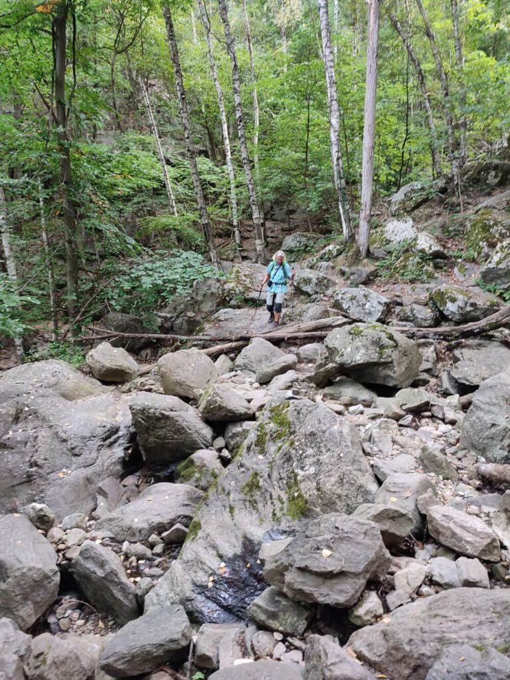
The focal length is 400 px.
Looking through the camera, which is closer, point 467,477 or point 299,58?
point 467,477

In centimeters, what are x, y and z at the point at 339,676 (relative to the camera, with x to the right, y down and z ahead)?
(46, 184, 221)

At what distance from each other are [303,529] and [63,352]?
8168 millimetres

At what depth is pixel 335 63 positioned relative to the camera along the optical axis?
15.2 metres

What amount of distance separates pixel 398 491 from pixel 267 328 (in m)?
6.51

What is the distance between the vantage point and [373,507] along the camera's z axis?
343 centimetres

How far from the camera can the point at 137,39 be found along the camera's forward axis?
17.8 metres

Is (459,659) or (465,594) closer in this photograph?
(459,659)

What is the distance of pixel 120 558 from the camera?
4.09 m

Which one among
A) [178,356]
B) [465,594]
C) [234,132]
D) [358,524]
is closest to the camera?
[465,594]

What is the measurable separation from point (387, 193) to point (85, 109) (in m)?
12.5

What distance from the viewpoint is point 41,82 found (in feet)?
34.8

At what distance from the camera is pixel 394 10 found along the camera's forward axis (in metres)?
17.3

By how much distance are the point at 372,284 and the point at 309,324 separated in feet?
11.5

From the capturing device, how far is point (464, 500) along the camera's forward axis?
3697mm

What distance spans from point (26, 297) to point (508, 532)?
7593mm

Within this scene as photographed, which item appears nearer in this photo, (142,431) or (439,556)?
(439,556)

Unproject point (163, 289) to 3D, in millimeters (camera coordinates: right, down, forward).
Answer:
(-2508, -1377, 11117)

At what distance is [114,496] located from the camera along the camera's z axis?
5.19 m

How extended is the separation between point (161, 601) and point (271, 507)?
1.26m

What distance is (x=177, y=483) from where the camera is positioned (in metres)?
5.22

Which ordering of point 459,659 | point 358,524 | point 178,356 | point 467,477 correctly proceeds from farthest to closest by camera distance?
point 178,356, point 467,477, point 358,524, point 459,659

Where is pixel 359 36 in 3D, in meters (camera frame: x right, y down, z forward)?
(5.64, -16.37, 21.81)
